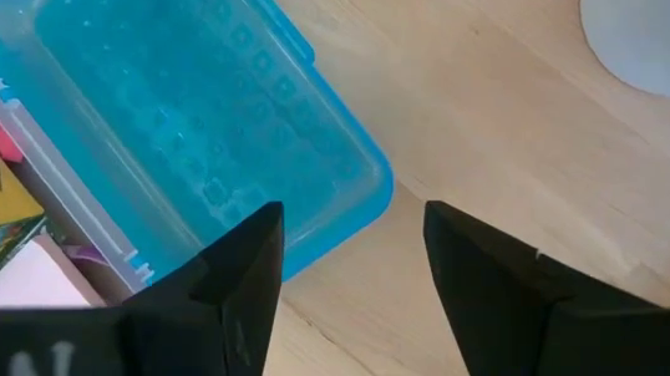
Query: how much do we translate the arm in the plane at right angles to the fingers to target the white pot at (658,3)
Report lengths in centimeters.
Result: 10.8 right, then 5.6 up
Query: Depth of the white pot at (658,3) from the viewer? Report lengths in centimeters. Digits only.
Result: 14.0
